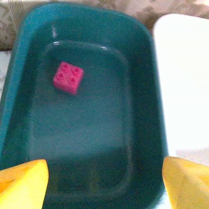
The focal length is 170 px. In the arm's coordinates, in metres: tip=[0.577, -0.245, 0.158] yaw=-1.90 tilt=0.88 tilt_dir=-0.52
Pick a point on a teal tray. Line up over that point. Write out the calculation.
Teal tray: at (92, 130)
Where the gripper would land: (82, 173)
Gap right in the image ~ 0.011 m
Gap up in the image ~ 0.054 m
Image right, in the arm's axes = (cos(yaw), sin(yaw)) = (cos(-1.90), sin(-1.90)) = (-0.323, -0.946)
Image up, in the arm's axes = (-sin(yaw), cos(yaw)) = (0.946, -0.323)
Move = gap right * image right + gap up * image up = 0.011 * (-0.323, -0.946) + 0.054 * (0.946, -0.323) = (0.048, -0.028) m
Target = tip + move = (0.577, -0.245) + (0.048, -0.028) = (0.625, -0.273) m
Distance to move = sqrt(0.048**2 + (-0.028)**2) = 0.056 m
Lined up already (within 0.02 m)? 0.056 >= 0.02, so no
